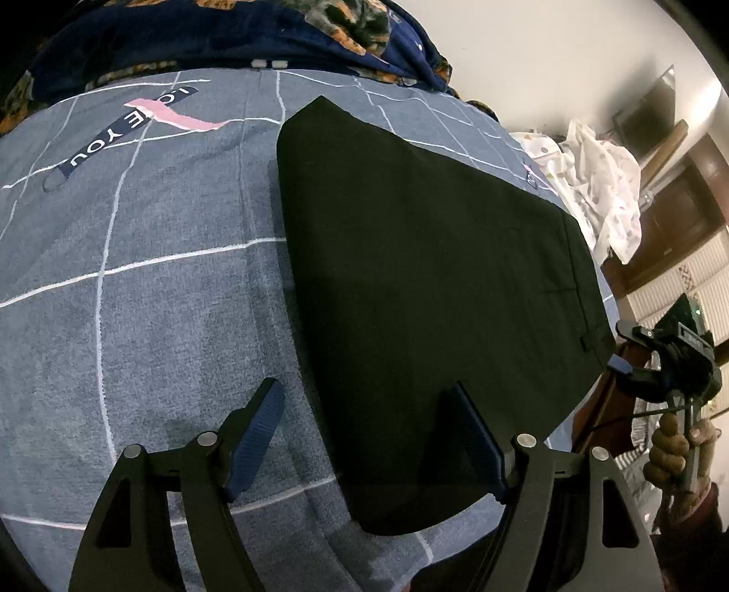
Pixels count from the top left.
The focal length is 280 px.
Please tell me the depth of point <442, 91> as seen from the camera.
44.2 centimeters
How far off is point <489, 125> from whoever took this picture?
47.1 centimeters
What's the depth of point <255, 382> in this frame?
11.5 centimeters
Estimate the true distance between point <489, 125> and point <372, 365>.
61.4 centimeters
